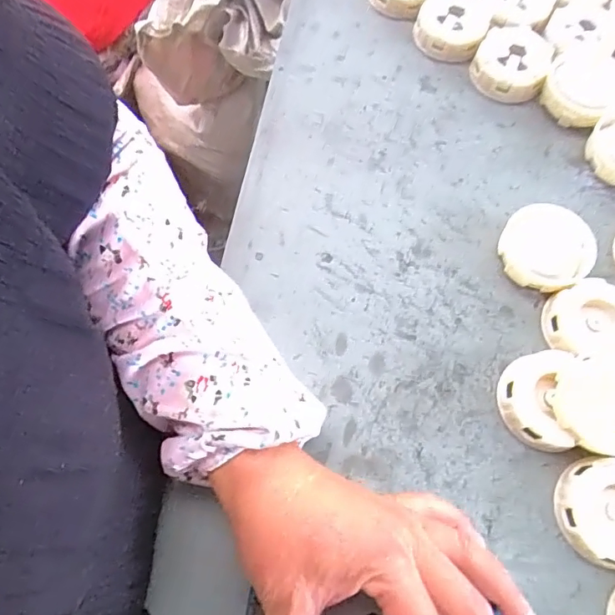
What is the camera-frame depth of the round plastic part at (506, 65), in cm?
42.6
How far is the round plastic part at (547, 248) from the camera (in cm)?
36.3
